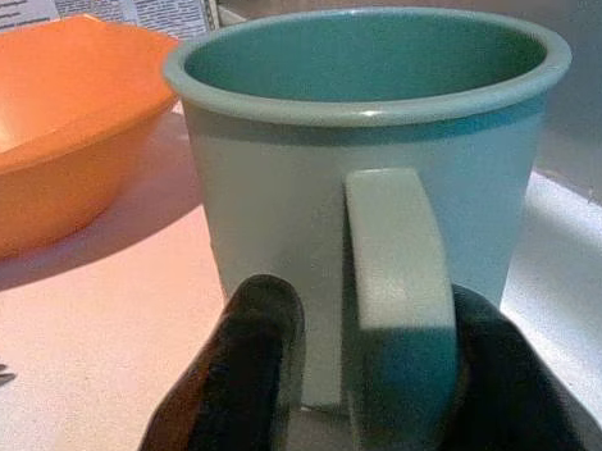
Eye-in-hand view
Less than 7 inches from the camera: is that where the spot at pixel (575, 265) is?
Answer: yes
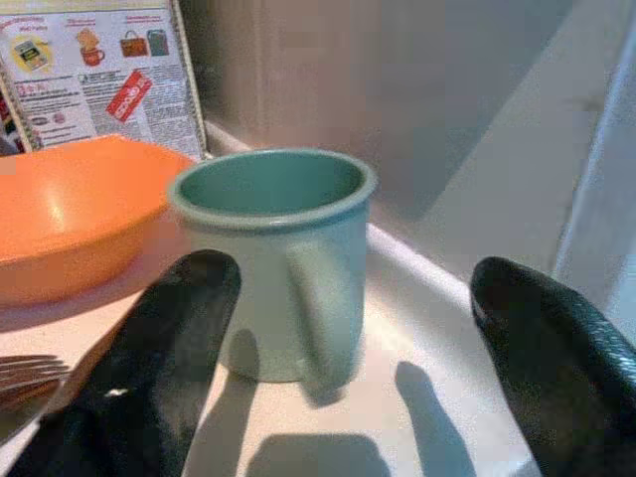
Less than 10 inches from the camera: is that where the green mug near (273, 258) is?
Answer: yes
